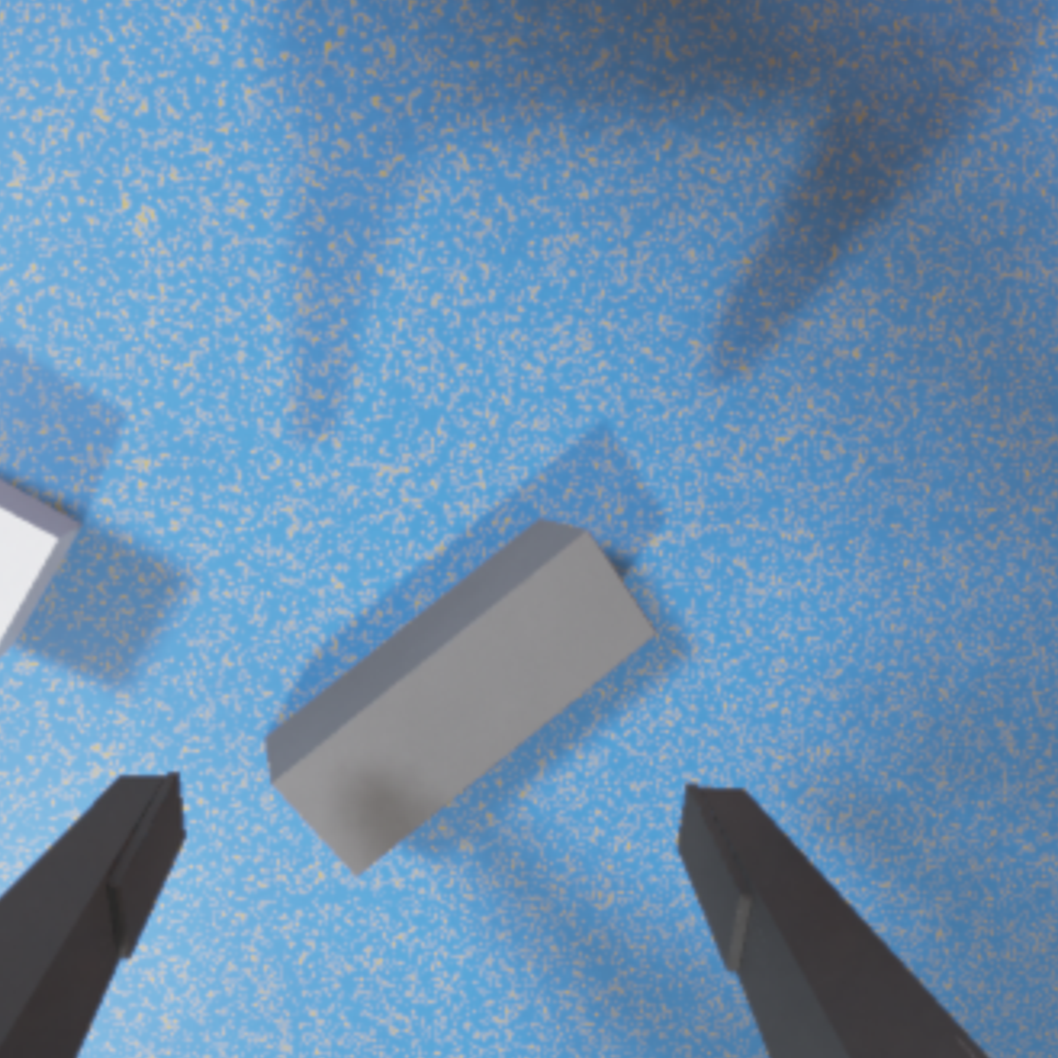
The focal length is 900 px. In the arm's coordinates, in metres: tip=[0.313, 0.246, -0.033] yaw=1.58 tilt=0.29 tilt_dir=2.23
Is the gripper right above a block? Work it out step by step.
Block: at (455, 693)
Where the gripper would land: (372, 705)
Gap right in the image: about 0.018 m
Gap up in the image: about 0.002 m
Image right, in the arm's axes = (cos(yaw), sin(yaw)) = (cos(1.58), sin(1.58)) = (-0.009, 1.000)
Image up, in the arm's axes = (-sin(yaw), cos(yaw)) = (-1.000, -0.009)
Move = gap right * image right + gap up * image up = 0.018 * (-0.009, 1.000) + 0.002 * (-1.000, -0.009) = (-0.002, 0.018) m
Target = tip + move = (0.313, 0.246) + (-0.002, 0.018) = (0.311, 0.264) m
Distance to move = sqrt((-0.002)^2 + 0.018^2) = 0.018 m
Lined up (within 0.02 m)? 0.018 < 0.02, so yes
